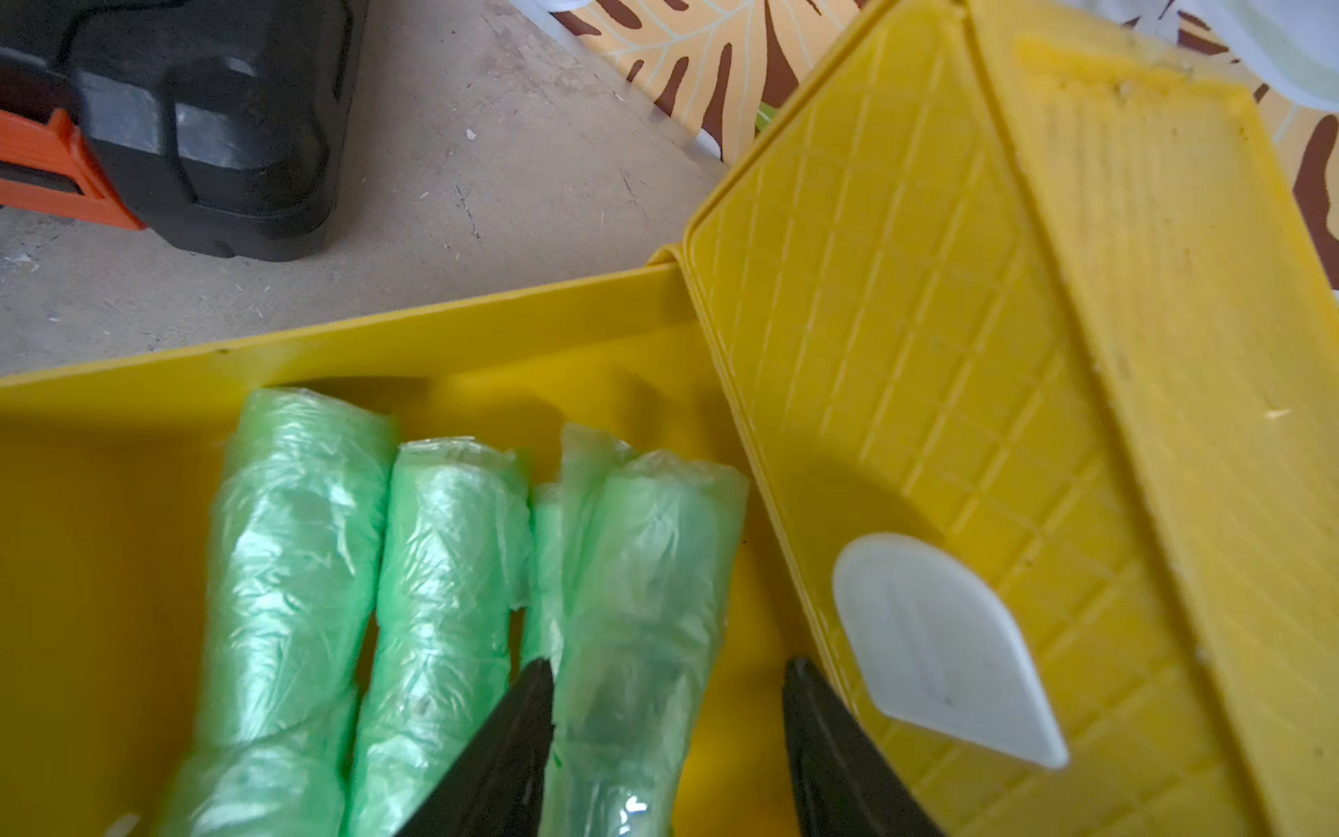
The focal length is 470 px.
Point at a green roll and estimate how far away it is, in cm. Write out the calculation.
Pixel: (457, 527)
Opposite edges: (380, 633), (508, 651)
Size in the image = √((508 - 380)² + (651 - 633)²) = 129 px
True size ≈ 3.2 cm
Depth = focal length · true size / size in the image = 470 · 3.2 / 129 = 11.7 cm
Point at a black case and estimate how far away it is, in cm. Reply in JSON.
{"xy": [206, 91], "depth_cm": 14.3}
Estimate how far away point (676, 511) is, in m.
0.116
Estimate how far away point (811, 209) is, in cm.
8.9
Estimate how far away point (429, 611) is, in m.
0.120
